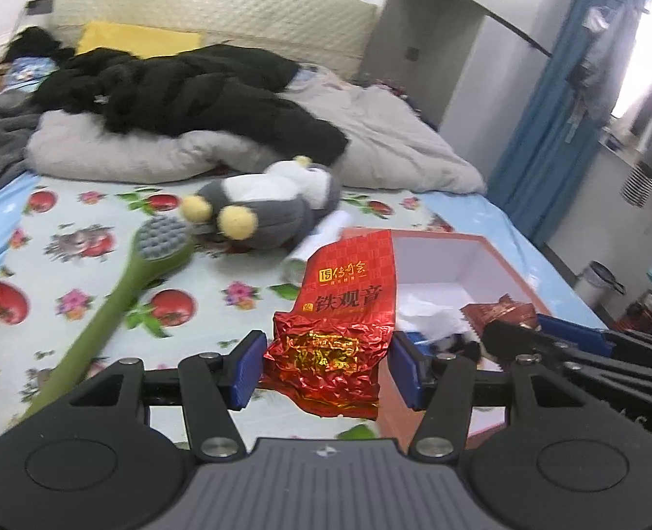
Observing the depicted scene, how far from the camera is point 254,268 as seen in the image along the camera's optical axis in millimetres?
591

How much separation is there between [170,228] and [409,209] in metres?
0.59

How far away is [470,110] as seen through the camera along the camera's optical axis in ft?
6.54

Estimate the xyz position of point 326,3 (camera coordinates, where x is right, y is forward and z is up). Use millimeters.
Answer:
(-1, 1648, 1452)

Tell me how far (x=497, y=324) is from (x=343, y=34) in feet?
6.98

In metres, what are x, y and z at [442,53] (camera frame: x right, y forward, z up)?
(0.718, 1.893, 1.297)

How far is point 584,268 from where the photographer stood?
1.87m

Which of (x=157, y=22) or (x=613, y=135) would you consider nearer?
(x=613, y=135)

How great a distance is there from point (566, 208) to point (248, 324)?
96.45 inches

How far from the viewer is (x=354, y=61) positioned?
1.95 metres

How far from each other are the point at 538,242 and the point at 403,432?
2392 millimetres

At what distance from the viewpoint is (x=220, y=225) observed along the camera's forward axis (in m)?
0.52

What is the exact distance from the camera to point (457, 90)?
1.86 meters

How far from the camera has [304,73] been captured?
119.6 centimetres

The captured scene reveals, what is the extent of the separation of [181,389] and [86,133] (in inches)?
32.46

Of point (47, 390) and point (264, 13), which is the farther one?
point (264, 13)

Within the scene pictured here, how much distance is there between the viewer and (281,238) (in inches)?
22.94

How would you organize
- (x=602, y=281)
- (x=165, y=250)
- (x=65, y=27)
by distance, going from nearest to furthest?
(x=165, y=250) → (x=65, y=27) → (x=602, y=281)

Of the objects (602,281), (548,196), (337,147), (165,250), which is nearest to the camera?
(165,250)

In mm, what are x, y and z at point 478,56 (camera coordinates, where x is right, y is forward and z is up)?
(882, 1723, 1202)

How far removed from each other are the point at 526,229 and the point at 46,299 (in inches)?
103.31

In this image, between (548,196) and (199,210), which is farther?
(548,196)

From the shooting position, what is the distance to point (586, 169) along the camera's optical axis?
1935 millimetres
